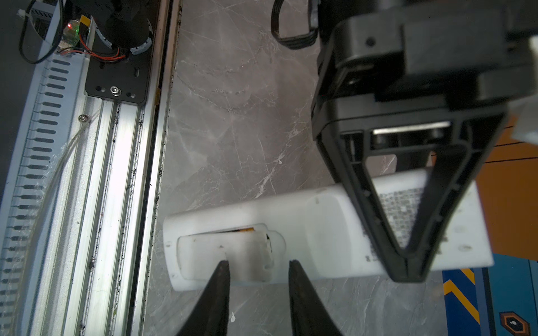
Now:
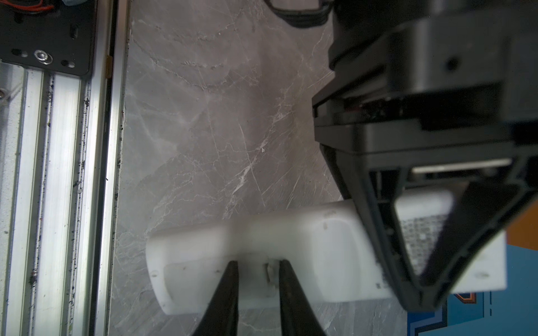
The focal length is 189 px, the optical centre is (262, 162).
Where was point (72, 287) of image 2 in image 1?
[119, 275]
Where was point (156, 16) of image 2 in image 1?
[194, 56]
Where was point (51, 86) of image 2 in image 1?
[117, 112]
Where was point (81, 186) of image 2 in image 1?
[131, 189]
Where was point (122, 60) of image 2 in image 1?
[168, 90]
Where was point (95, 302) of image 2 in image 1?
[135, 291]
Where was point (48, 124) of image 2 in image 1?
[113, 140]
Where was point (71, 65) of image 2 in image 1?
[132, 96]
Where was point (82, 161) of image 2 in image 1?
[134, 169]
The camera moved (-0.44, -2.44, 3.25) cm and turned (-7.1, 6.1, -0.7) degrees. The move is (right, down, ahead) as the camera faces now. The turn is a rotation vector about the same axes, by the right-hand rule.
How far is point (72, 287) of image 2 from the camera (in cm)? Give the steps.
Same point in image 1: (119, 275)
Lens distortion: small, but non-square pixels can throw off triangulation
Estimated depth ~ 21.0 cm
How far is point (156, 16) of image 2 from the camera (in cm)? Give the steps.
Same point in image 1: (194, 56)
Lens distortion: small, but non-square pixels can throw off triangulation
Estimated depth ~ 25.2 cm
